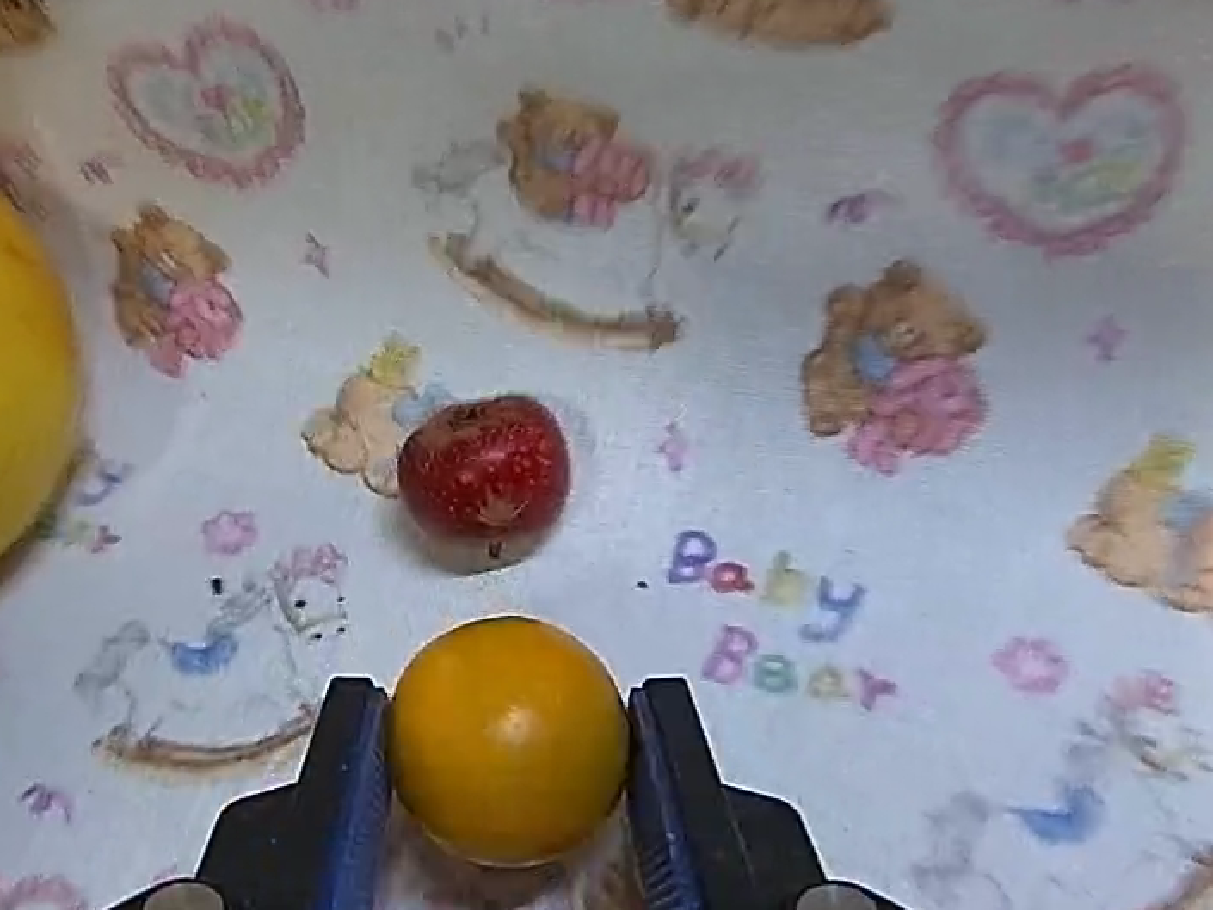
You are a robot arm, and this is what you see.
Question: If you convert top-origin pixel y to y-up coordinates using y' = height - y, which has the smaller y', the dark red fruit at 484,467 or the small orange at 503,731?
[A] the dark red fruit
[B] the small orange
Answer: B

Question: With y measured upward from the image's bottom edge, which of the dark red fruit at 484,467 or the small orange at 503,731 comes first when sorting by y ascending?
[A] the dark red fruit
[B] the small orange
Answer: B

